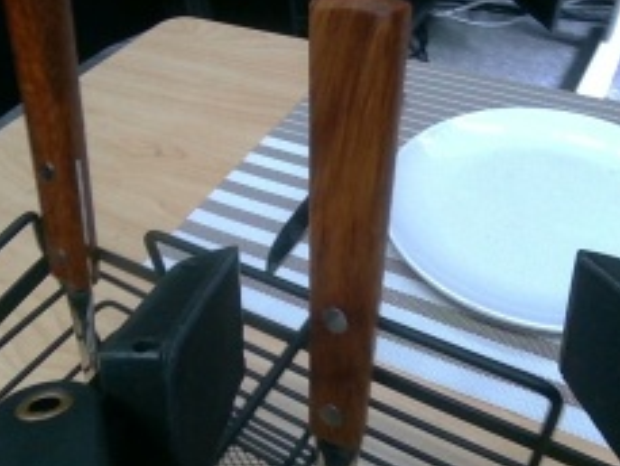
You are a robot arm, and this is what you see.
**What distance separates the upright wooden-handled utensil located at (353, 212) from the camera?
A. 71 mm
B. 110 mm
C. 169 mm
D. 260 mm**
B.

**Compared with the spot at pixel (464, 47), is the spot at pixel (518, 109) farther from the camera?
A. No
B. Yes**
A.

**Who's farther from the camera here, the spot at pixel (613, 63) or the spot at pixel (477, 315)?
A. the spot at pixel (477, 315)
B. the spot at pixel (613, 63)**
B.

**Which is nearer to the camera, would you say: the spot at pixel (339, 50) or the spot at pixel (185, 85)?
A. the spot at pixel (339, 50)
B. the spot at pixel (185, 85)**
A.

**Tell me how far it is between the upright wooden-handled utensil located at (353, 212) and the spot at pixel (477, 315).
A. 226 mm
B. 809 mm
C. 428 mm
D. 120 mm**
A.

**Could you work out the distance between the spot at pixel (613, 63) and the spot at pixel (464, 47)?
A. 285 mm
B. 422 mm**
B.

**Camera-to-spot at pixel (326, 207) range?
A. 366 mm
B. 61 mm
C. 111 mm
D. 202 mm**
C.

